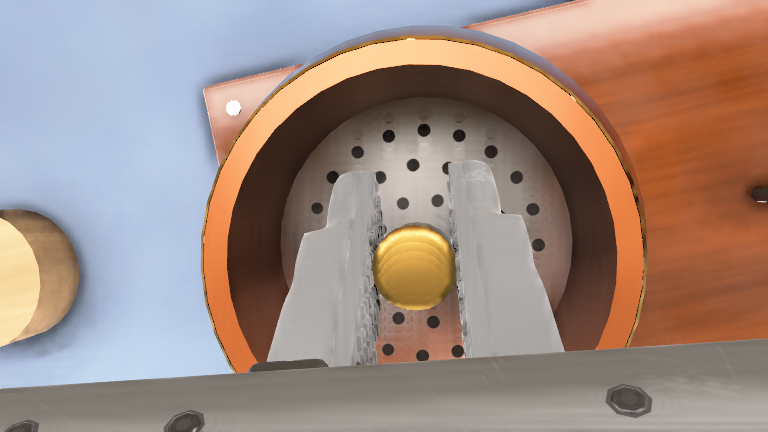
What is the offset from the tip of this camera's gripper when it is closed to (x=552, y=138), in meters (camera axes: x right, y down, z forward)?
(0.038, -0.017, 0.005)

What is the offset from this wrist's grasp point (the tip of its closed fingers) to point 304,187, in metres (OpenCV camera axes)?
(-0.034, -0.005, 0.038)

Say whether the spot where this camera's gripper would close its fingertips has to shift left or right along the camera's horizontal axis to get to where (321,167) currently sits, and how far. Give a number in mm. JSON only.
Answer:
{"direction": "left", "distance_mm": 28}

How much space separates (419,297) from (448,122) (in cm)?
8.4

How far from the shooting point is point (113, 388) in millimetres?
80

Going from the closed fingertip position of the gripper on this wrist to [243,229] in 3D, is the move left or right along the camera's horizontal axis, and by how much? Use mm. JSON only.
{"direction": "left", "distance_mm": 46}

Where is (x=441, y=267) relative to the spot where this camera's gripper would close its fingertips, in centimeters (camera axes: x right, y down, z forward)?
(0.4, 1.5, -3.6)

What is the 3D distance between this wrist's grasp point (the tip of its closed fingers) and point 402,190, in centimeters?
3.5

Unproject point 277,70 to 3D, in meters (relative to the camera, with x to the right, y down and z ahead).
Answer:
(-0.054, -0.074, 0.318)

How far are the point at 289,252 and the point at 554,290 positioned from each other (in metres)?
0.085

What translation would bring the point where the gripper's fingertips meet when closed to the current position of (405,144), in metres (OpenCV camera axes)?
(-0.001, -0.018, 0.035)

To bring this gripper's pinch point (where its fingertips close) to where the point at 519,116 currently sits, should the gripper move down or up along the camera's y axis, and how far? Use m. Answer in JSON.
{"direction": "up", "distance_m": 0.024}

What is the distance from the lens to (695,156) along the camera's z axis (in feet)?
0.984

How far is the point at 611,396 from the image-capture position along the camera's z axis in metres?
0.068

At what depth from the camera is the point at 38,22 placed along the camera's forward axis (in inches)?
13.50

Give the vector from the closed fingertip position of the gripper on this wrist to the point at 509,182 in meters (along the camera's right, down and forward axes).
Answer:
(0.031, -0.006, 0.032)

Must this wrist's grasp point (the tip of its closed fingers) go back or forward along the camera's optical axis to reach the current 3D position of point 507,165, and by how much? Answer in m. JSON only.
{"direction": "forward", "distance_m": 0.032}

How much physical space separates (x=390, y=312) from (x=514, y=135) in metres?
0.069

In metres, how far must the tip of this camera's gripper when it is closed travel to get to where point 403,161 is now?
0.037

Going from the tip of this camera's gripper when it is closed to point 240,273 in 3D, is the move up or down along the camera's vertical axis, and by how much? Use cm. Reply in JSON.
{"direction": "down", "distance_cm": 2.0}
